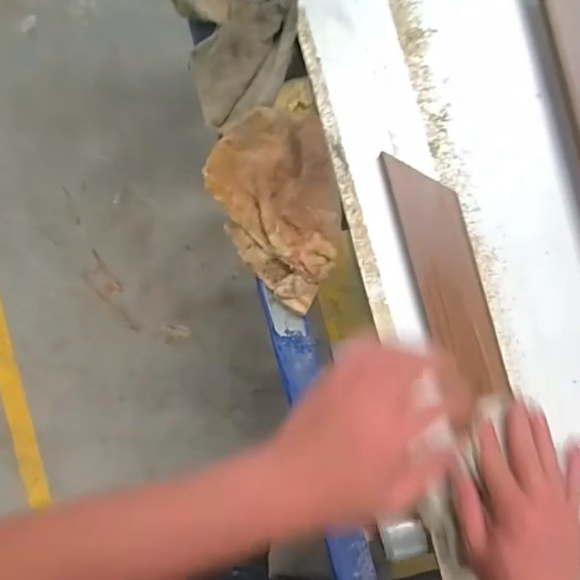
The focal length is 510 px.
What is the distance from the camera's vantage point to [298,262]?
48.2 centimetres

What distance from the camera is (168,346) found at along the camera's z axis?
1259 millimetres

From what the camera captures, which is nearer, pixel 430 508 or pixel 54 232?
pixel 430 508

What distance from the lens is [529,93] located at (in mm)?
483

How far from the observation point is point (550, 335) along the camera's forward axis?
0.473 metres

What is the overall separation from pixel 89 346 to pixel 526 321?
3.415 feet

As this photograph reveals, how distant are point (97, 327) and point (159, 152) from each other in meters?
0.451

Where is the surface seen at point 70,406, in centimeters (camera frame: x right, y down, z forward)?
(-52.5, 27.7, 121.6)

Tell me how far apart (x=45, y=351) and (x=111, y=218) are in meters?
0.354

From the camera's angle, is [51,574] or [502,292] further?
[502,292]

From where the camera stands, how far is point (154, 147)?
4.040 feet

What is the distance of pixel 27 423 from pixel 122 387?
24.8cm

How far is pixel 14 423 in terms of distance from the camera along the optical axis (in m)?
1.231

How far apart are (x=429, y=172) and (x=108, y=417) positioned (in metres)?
1.026

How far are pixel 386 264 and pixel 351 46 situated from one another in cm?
21.1

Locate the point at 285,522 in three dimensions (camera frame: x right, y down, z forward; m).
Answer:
(-0.003, 0.138, 0.303)

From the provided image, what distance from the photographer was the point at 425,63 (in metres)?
0.481

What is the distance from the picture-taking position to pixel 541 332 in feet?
1.556

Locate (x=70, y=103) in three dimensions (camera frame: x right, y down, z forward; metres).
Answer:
(-0.579, -0.491, 1.339)

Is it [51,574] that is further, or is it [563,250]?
[563,250]

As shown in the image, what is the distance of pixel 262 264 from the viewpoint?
49.4 cm

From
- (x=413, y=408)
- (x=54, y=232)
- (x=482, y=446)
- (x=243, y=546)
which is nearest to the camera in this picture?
(x=243, y=546)

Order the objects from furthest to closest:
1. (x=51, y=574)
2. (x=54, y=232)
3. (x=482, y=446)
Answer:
(x=54, y=232) → (x=482, y=446) → (x=51, y=574)
